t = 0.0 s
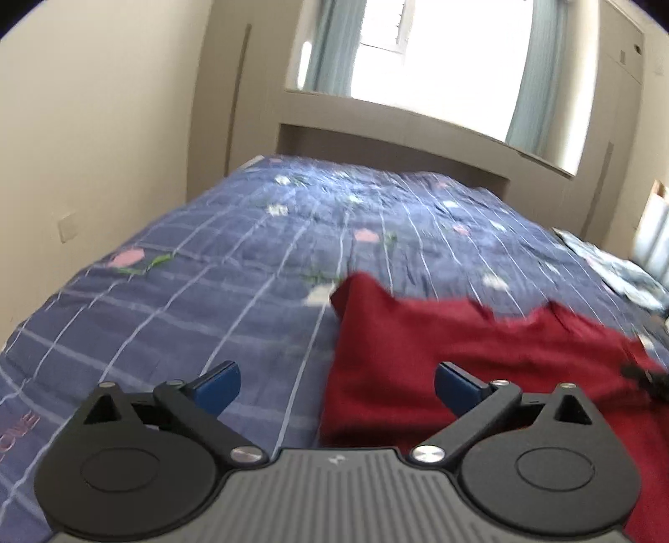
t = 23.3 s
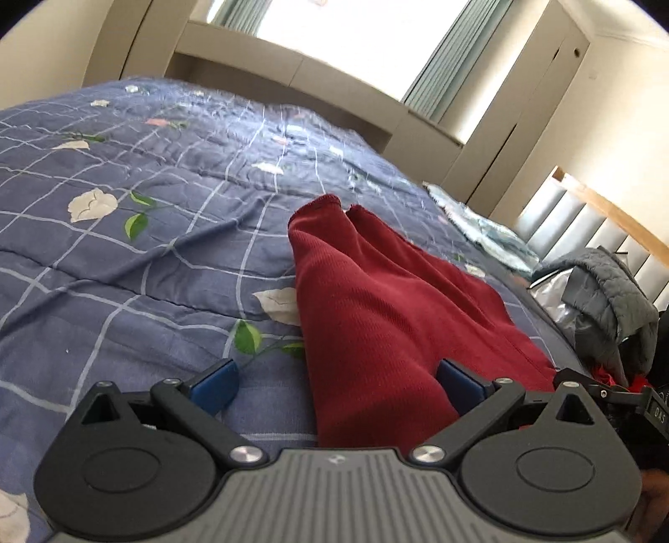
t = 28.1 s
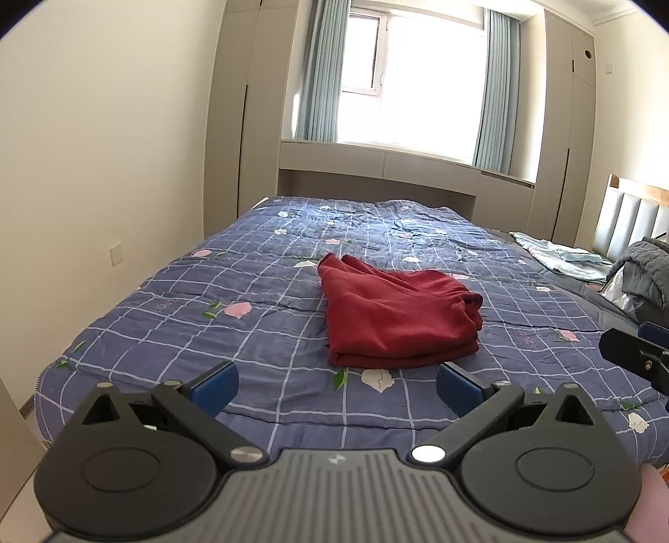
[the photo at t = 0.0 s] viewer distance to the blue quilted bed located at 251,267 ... 13 inches
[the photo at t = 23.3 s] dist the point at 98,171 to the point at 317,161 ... 17 inches
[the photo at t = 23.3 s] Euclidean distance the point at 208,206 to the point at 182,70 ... 70 inches
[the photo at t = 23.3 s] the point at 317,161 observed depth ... 23 inches
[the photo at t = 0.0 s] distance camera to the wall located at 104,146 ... 35 inches
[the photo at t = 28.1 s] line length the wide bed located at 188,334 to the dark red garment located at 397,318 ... 11 inches
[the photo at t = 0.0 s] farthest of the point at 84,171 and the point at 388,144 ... the point at 388,144
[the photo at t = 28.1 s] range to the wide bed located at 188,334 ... 15 inches
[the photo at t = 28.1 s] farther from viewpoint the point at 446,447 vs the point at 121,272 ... the point at 121,272
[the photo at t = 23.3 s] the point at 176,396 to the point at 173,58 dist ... 74 inches
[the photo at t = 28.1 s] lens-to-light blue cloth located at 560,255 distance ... 47 inches
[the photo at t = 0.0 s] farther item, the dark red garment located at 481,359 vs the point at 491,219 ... the point at 491,219
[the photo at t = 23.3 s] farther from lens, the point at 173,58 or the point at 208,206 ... the point at 173,58
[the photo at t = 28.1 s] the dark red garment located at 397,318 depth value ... 16 inches
